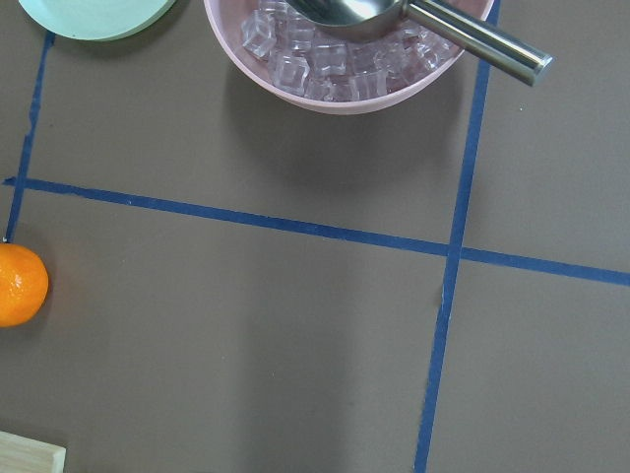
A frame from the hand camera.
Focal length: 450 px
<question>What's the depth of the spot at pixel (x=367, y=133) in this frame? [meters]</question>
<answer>Approximately 0.390 meters</answer>
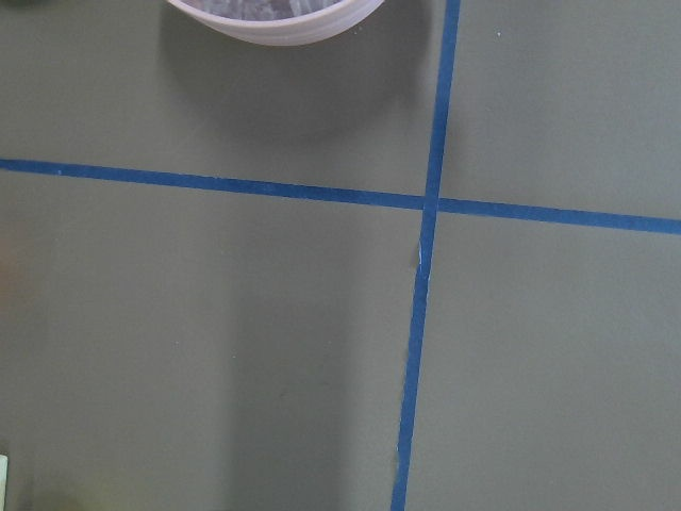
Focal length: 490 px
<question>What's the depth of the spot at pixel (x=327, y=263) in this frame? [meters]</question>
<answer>Approximately 0.361 meters</answer>
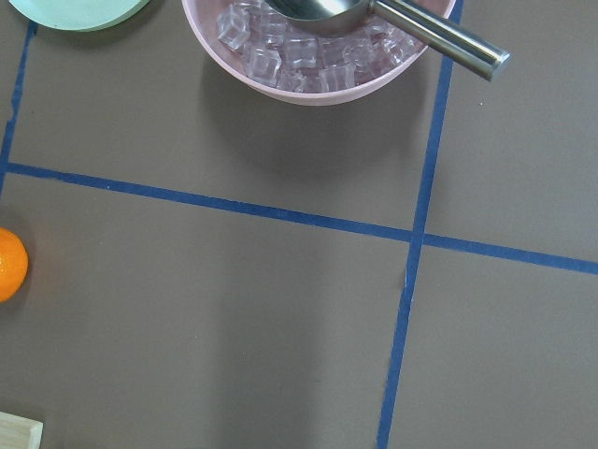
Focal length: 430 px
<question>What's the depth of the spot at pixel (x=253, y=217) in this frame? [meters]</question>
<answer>Approximately 0.392 meters</answer>
